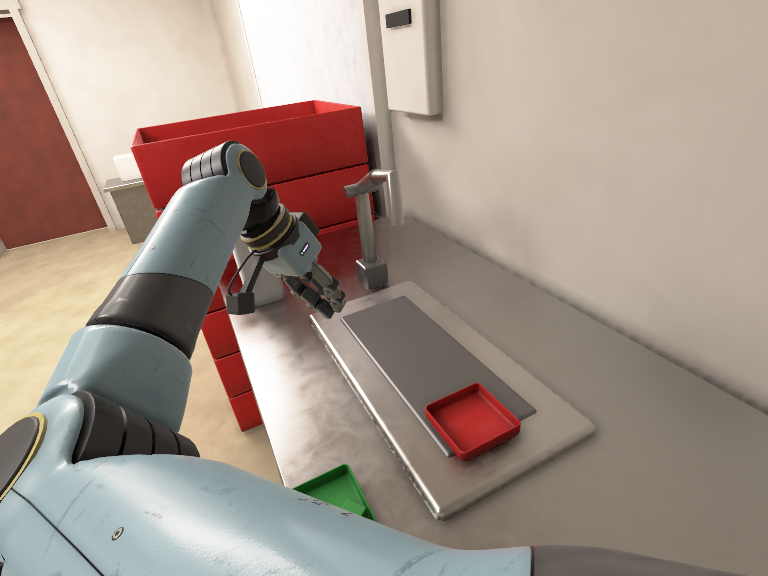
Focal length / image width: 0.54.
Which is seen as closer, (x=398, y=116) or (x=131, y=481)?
(x=131, y=481)

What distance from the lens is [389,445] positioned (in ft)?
2.614

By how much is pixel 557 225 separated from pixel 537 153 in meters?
0.195

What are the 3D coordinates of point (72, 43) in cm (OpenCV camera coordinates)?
(-316.2, -248.2, 430.6)

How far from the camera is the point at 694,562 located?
0.581 metres

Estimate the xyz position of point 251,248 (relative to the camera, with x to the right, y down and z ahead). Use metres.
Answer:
(-0.154, -0.046, 0.492)

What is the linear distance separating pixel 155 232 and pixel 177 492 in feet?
0.855

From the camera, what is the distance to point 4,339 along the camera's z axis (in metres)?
3.133

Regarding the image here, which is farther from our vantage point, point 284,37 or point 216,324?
point 284,37

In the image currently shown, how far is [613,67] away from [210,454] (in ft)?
6.902

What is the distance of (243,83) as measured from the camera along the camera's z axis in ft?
14.712

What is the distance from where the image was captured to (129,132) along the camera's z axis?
15.795 ft

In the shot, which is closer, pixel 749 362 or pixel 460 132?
pixel 749 362

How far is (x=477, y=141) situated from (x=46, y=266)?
4805mm

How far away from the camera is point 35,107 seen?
4.543 metres

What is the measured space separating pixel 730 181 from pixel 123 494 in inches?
37.04

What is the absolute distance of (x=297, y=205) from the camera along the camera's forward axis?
1.746 meters

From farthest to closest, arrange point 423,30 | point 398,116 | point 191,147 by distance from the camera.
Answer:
point 398,116 > point 191,147 > point 423,30

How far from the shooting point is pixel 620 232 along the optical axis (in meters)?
0.959

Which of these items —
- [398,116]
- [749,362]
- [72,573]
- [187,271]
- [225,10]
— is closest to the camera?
[72,573]

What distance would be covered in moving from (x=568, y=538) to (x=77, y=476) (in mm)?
668

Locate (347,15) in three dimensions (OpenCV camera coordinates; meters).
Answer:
(-0.147, -1.100, 1.713)

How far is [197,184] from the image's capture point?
15.38 inches
